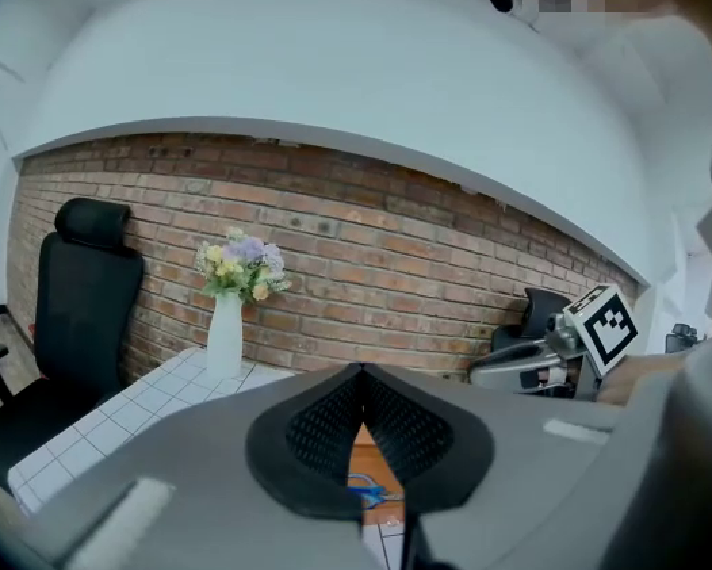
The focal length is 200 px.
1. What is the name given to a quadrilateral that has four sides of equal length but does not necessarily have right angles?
Such a quadrilateral is called a rhombus.
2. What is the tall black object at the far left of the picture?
It is an office chair with a headrest.
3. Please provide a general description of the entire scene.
The photograph shows a room with a brick wall beneath a plain white upper section, viewed past the dark jaws of a gripper. A white vase of pastel flowers stands on a white tiled table, with a black office chair to its left. On the right is another mechanical device bearing a black-and-white square marker, and a blue-handled object is visible between the jaws.
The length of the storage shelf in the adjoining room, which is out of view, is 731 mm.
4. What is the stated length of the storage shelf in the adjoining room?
731 mm.
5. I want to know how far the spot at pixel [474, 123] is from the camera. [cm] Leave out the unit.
43.7
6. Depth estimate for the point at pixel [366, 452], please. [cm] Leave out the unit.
33.3
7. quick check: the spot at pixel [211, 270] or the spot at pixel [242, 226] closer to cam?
spot at pixel [211, 270]
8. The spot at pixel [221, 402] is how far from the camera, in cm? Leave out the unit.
6.6
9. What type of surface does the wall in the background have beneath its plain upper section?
Exposed brick.
